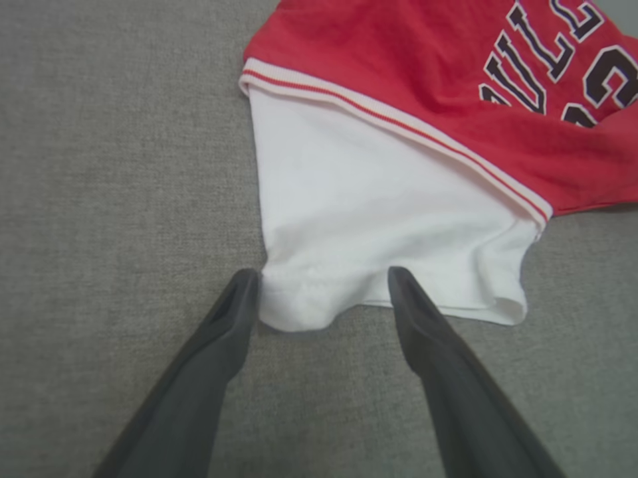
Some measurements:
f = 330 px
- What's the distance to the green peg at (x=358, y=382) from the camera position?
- No green peg in view, so I can't say.
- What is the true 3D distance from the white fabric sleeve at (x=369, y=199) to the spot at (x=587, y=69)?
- 0.207 meters
